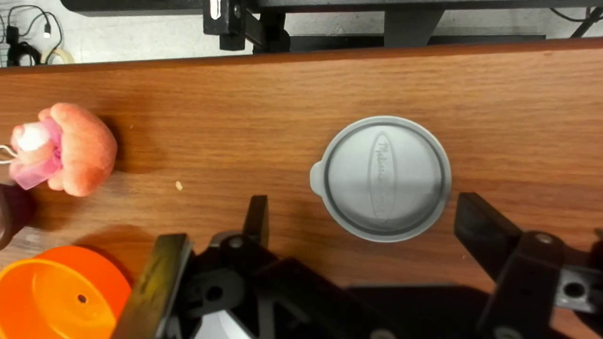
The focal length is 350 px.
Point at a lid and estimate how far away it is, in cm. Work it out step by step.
Position in the image: (379, 175)
Edge pixels: (333, 140), (437, 218)
Apparent span = √((437 - 333)² + (218 - 140)²) = 130 px
Real span ≈ 6.5 cm
Distance = focal length × real span / apparent span = 350 × 6.5 / 130 = 17.5 cm
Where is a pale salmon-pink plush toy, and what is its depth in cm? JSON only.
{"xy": [63, 145], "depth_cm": 19.8}
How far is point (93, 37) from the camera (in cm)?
104.2
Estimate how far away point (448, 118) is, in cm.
16.9
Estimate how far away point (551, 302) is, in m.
0.081
